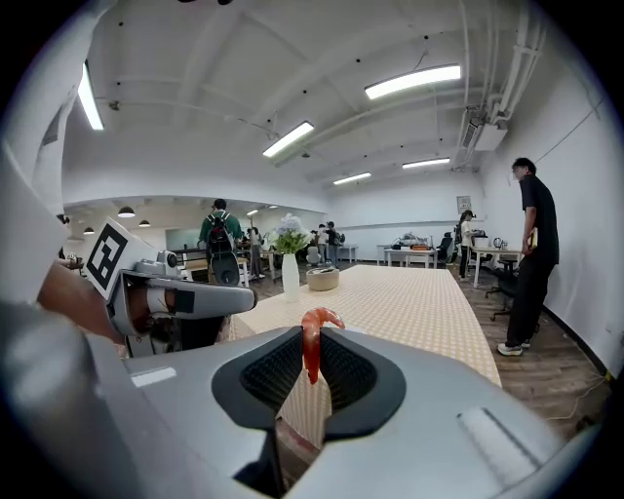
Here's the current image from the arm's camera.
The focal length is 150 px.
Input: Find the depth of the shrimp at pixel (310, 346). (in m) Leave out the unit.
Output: 0.10
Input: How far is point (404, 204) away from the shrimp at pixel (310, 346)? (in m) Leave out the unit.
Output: 5.66
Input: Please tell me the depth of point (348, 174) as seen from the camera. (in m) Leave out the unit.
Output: 4.79
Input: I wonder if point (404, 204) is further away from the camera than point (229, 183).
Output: Yes.
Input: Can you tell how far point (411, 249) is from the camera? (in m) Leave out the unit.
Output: 2.32
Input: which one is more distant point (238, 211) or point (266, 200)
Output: point (238, 211)
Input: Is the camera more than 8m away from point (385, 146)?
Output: No.
